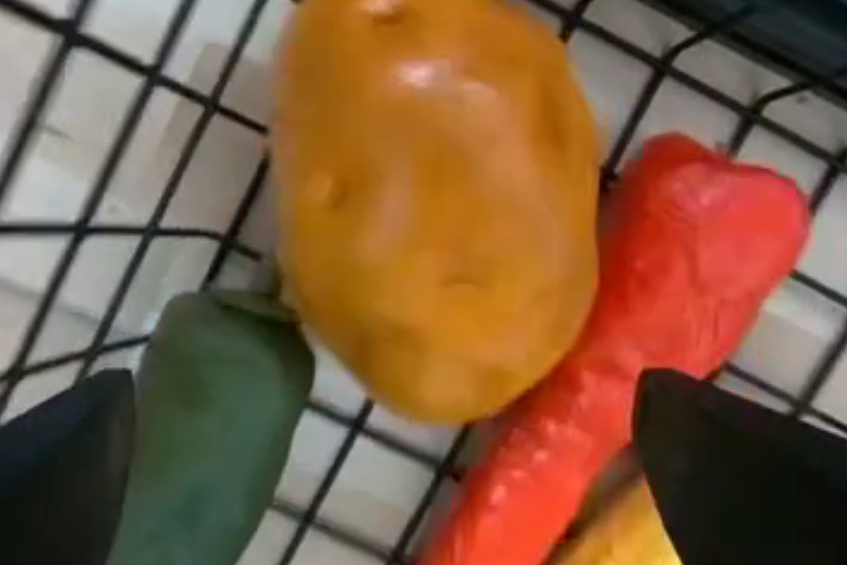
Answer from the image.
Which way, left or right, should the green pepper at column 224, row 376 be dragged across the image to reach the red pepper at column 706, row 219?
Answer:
right
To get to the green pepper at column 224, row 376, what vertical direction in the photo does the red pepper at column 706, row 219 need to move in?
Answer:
down
